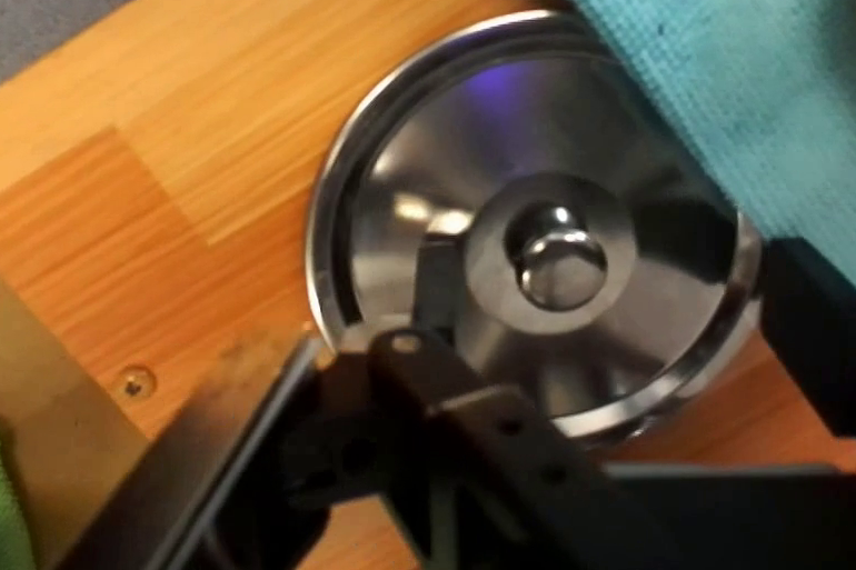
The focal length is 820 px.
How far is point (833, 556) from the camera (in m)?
0.081
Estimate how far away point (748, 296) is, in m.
0.176
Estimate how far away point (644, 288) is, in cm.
17.5
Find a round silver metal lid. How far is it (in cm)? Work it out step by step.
Location: (506, 150)
Opposite edges: (378, 86), (650, 419)
Apparent size = √((650 - 378)² + (419 - 86)²) = 430 px
Actual size ≈ 9.4 cm
Depth = focal length · actual size / apparent size = 820 · 9.4 / 430 = 17.9 cm
